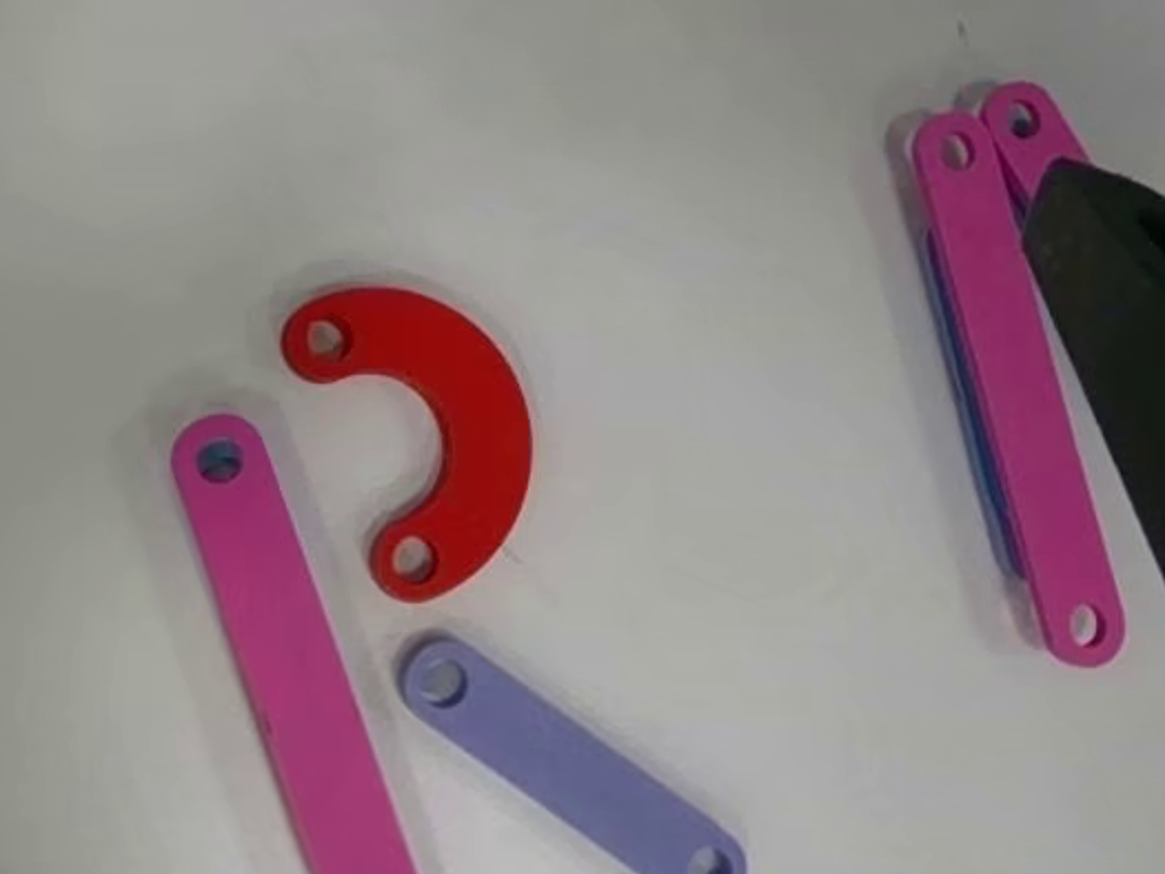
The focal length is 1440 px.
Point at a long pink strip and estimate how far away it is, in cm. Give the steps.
Pixel: (953, 158)
Edges: (940, 115), (1089, 663)
Span in pixels = sqrt((1089 - 940)^2 + (663 - 115)^2) = 568 px
Actual span ≈ 12.9 cm
Distance = focal length * actual span / span in pixels = 1440 * 12.9 / 568 = 32.7 cm
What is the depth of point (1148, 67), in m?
0.359
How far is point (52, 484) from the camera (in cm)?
29.9
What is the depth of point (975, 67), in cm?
35.0
